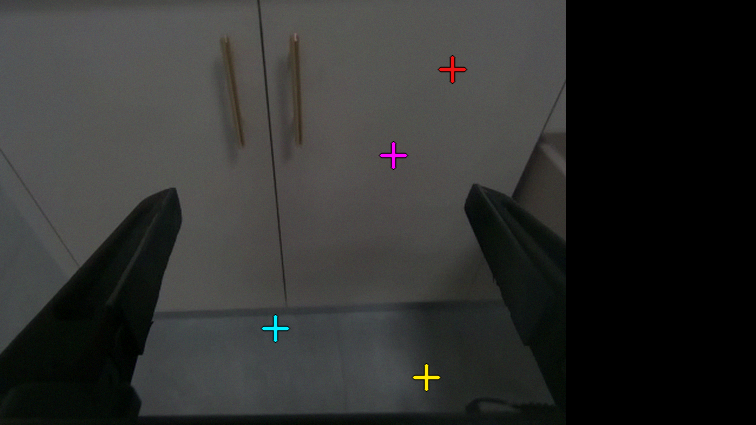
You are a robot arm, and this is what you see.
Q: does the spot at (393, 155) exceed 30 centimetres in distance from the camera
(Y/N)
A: Y.
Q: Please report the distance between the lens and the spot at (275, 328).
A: Approximately 92.5 centimetres.
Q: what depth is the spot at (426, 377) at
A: Approximately 82.6 centimetres.
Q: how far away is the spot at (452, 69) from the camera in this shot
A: Approximately 48.4 centimetres.
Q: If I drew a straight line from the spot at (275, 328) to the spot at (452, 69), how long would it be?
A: Approximately 68.2 centimetres.
